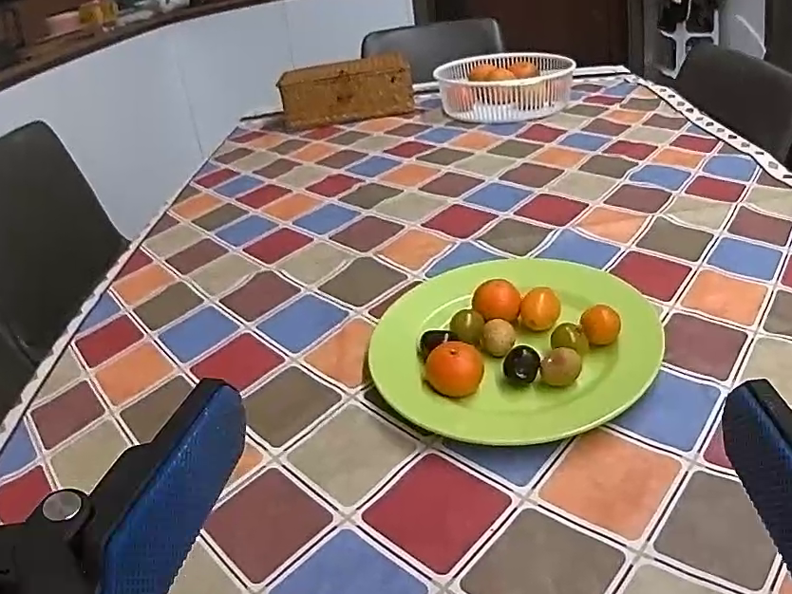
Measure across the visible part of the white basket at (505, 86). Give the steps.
Real size ≈ 24.1 cm
Edge pixels: (439, 93), (574, 82)
Apparent size = √((574 − 439)² + (93 − 82)²) = 135 px
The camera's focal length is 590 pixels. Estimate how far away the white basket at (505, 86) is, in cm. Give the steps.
Distance from the camera = focal length × real size ÷ apparent size = 590 × 24.1 ÷ 135 = 105.3 cm
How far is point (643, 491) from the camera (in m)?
0.312
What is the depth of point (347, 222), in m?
0.684
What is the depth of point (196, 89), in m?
1.984
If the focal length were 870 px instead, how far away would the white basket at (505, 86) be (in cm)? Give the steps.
Distance from the camera = focal length × real size ÷ apparent size = 870 × 24.1 ÷ 135 = 155.3 cm
